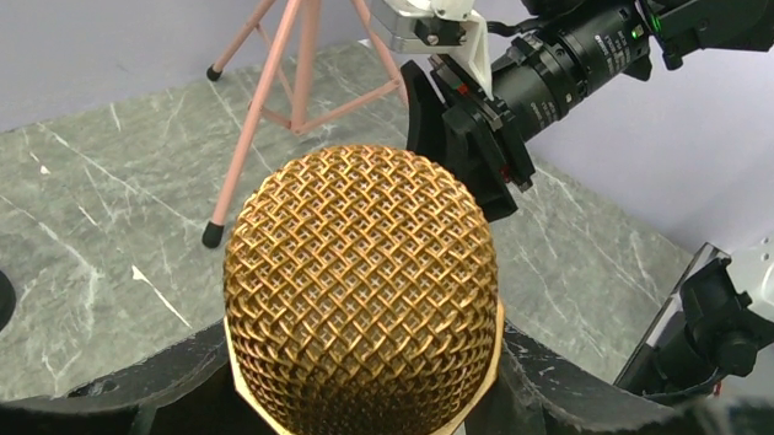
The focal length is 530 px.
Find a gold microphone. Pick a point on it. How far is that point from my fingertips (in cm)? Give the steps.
Where the fingertips would meet: pixel (377, 294), depth: about 14.9 cm
Gold microphone: pixel (359, 297), depth: about 7.8 cm
Ahead = object depth - fingertip depth = 7.8 - 14.9 = -7.1 cm
Right of the fingertips: about 0.0 cm
Down from the fingertips: about -0.8 cm
Straight-line distance = sqrt(ahead^2 + right^2 + down^2) = sqrt((-7.1)^2 + 0.0^2 + (-0.8)^2) = 7.1 cm
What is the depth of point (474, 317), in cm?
8.4
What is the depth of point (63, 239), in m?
0.54
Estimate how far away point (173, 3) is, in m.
0.70
